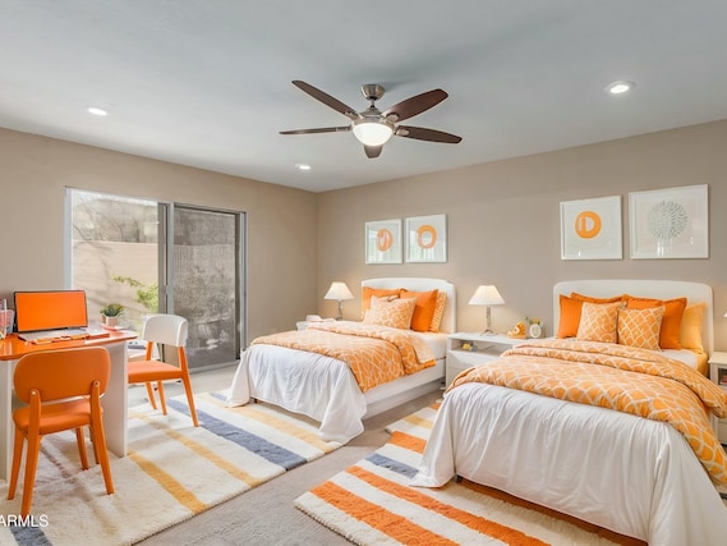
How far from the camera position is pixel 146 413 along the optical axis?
11.9ft

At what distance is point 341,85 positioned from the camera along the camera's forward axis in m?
2.74

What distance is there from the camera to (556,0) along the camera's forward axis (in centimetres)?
187

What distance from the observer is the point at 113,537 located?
1.99m

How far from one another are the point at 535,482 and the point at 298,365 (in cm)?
200

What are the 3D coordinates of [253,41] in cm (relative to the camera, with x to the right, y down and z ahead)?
(-59, -125, 223)

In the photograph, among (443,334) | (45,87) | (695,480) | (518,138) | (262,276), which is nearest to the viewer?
(695,480)

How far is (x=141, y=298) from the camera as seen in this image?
477cm

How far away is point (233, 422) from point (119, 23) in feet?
9.31

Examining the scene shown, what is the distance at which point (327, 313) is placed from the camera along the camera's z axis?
633cm

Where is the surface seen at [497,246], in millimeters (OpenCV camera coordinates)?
(1506, -301, 4610)

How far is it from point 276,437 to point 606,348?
8.13ft

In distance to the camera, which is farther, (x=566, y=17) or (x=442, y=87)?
(x=442, y=87)

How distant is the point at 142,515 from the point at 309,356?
160cm

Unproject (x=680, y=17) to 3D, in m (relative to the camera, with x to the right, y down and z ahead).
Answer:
(1.55, -1.25, 2.01)

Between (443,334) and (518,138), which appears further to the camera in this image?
(443,334)

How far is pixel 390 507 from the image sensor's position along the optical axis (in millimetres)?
2239

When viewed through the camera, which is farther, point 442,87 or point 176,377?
point 176,377

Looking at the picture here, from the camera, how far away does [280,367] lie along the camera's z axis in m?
3.61

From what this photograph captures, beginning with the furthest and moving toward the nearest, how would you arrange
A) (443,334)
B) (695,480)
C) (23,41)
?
(443,334) → (23,41) → (695,480)

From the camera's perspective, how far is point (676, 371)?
2423 mm

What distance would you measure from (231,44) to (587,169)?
3408 mm

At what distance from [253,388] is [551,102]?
3439 mm
